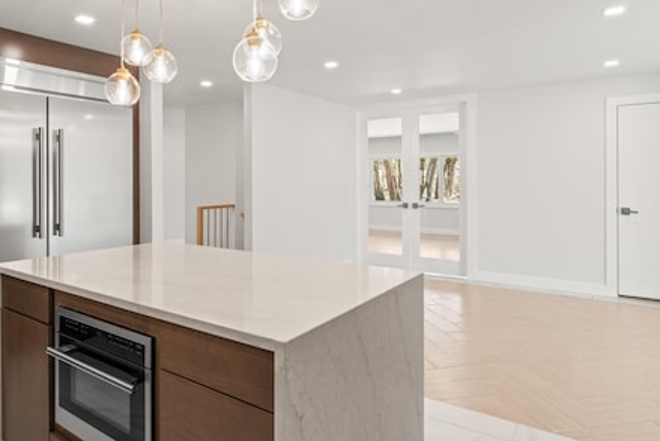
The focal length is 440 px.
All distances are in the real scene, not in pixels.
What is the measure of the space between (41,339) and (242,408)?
43.7 inches

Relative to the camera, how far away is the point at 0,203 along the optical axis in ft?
9.56

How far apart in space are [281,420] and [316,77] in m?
4.23

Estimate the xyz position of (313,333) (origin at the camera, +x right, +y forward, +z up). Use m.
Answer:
(-0.05, 1.20, -0.29)

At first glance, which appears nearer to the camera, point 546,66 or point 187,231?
point 546,66

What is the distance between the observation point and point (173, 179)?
6.77 meters

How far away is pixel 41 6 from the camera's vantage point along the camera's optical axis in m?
2.57

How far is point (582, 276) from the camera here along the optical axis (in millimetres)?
5507

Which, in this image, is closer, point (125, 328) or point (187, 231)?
point (125, 328)

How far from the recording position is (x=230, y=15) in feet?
9.56

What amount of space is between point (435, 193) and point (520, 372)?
132 inches

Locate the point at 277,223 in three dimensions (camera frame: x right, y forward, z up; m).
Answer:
(-0.66, 5.36, -0.02)

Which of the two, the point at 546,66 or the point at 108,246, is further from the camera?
the point at 546,66

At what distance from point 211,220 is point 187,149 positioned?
1499 millimetres

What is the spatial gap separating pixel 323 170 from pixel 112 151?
3181 mm

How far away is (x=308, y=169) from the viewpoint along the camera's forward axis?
19.4ft

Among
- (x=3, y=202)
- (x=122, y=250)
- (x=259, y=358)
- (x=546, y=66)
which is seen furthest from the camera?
(x=546, y=66)

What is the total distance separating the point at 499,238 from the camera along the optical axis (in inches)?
232

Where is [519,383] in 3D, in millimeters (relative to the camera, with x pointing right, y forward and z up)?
(1206, 3157, -1038)

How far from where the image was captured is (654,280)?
523 cm

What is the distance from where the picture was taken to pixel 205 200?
6.59 metres

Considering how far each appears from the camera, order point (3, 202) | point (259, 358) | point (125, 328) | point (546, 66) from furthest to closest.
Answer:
1. point (546, 66)
2. point (3, 202)
3. point (125, 328)
4. point (259, 358)

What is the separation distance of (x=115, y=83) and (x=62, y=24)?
1340mm
